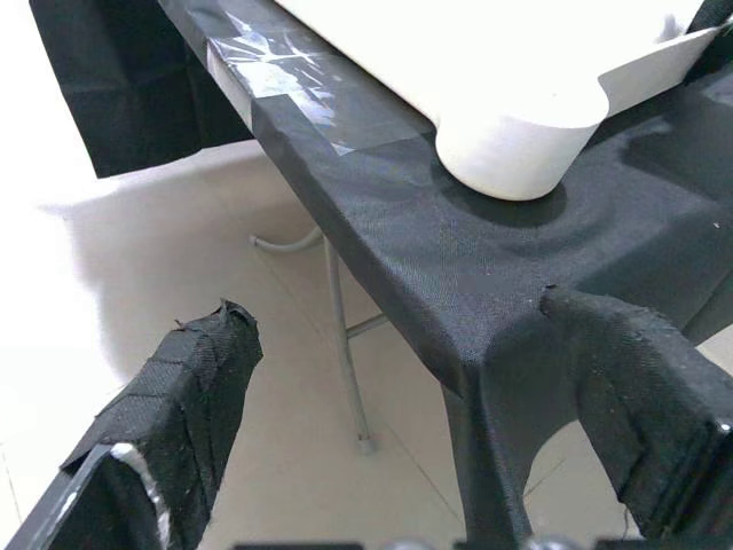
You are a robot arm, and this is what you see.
Give me the range from the camera to the surface at (309, 29). [cm] Reply in plain English.
Answer:
The camera is 30.1 cm from the surface at (309, 29).
Would you say the surface at (674, 366) sits under 3 cm away from the camera?
Answer:
No.
Work out how far the surface at (493, 125) is from the camera's viewpoint. [cm] Reply in plain English.
Answer:
Looks like 17.1 cm.
Given the surface at (396, 224) and the surface at (633, 122), return the one farther from the camera. Reply in plain English.
Answer:
The surface at (633, 122), by depth.
How far away from the viewer does the surface at (331, 147) sit? [cm] Reply in plain English.
Answer:
Approximately 21.9 cm.
depth from camera for the surface at (355, 219)
[cm] Reply in plain English.
Answer:
It's 18.7 cm away.
